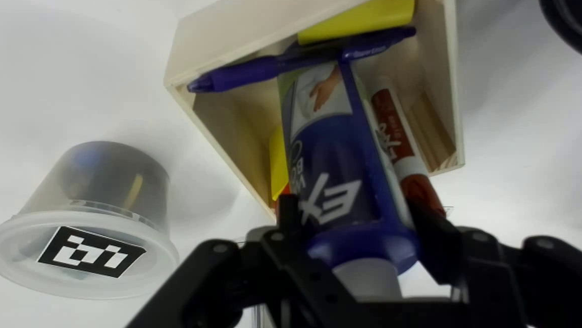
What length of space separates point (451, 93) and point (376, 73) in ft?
0.192

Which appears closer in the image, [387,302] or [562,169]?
[387,302]

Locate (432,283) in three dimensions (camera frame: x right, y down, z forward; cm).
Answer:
(18.8, 15.9, 49.5)

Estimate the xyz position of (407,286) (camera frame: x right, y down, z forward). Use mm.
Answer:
(156, 164, 498)

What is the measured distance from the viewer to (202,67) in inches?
6.47

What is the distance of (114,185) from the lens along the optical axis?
247 millimetres

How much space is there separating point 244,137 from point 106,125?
0.105 m

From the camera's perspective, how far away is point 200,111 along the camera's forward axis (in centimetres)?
18.6

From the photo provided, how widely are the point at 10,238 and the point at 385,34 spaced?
25.2 cm

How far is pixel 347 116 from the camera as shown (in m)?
0.174

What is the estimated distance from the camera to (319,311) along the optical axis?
0.083 m

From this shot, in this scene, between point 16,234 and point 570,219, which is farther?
point 570,219

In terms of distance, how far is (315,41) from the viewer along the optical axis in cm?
19.7

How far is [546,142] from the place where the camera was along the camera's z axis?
31.3 centimetres

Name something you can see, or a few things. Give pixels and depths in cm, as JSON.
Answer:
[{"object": "purple pen", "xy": [271, 67], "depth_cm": 18.9}, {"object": "red-brown marker", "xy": [397, 137], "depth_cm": 20.4}, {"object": "blue bottle", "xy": [331, 173], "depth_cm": 15.5}]

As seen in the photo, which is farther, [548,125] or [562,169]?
[562,169]

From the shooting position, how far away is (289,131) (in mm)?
189

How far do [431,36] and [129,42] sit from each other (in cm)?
16.9
